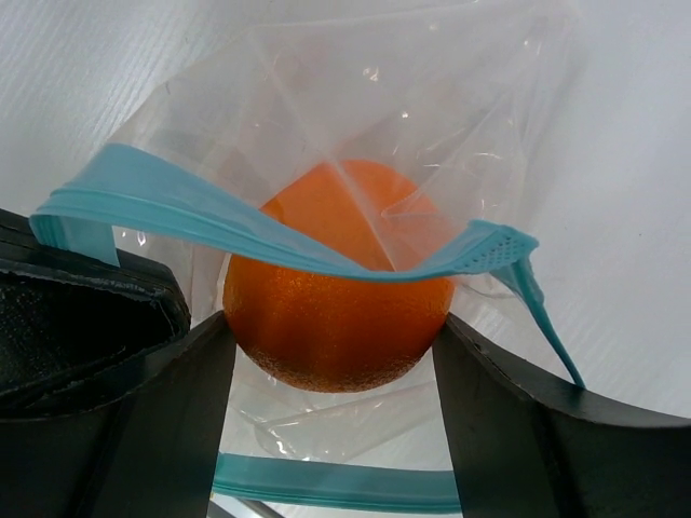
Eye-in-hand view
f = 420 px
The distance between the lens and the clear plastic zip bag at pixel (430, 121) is 17.3 cm.
